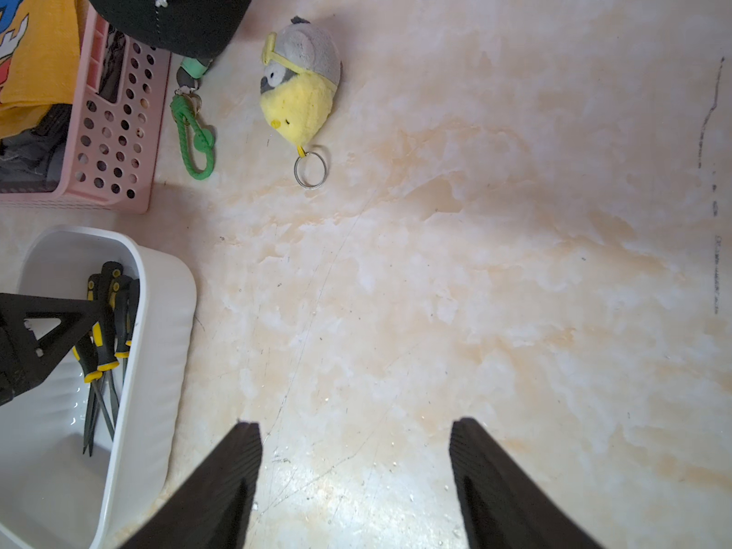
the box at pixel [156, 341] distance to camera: 0.237 meters
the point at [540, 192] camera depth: 0.220 meters
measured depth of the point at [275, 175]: 0.280 meters
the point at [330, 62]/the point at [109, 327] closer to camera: The point at [330, 62]
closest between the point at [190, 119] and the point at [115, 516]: The point at [115, 516]
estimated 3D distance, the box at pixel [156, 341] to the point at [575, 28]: 0.381 meters
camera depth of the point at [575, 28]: 0.224 meters
